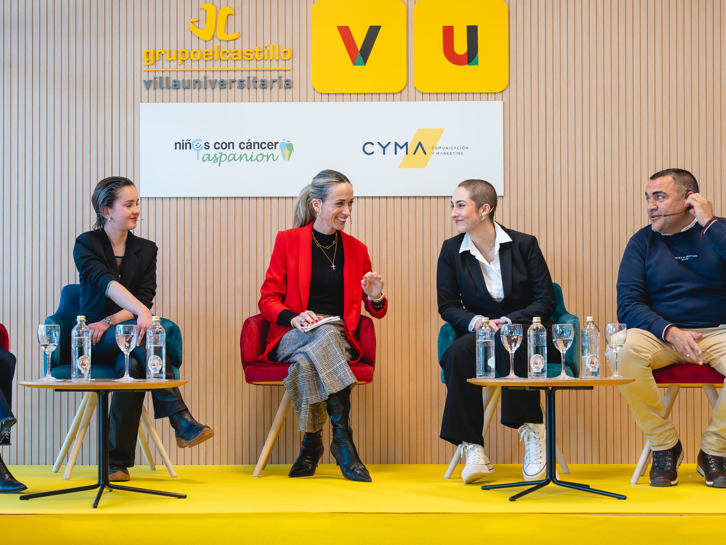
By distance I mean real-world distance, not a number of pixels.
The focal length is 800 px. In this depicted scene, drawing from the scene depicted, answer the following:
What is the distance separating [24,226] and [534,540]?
9.49 feet

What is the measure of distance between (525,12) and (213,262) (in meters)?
2.03

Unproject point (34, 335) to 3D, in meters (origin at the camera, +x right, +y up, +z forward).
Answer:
(-1.66, -0.32, 3.98)

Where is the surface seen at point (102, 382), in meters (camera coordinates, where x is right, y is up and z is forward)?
(-0.87, -0.37, 2.63)

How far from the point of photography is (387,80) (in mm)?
4143

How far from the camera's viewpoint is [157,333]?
2.96m

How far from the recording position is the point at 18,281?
399 centimetres

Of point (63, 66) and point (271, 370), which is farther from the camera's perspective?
point (63, 66)

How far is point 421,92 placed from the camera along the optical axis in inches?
163

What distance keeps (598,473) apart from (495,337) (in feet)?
2.68

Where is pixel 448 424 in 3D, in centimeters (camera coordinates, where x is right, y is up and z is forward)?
(34, -60, 318)

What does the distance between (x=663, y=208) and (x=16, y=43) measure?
10.5 ft

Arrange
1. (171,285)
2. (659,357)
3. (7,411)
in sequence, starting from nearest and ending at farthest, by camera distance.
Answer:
(7,411)
(659,357)
(171,285)

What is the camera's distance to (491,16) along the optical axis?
4.19m

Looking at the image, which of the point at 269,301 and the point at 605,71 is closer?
the point at 269,301

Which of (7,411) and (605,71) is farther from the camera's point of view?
(605,71)

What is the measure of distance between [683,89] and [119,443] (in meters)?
3.23

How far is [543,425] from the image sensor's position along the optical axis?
3.35 meters

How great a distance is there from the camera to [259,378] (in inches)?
133

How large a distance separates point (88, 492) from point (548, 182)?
2652 millimetres

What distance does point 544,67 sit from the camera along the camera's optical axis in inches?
165

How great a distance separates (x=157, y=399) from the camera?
11.0ft

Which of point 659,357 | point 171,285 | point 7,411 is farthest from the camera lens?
point 171,285
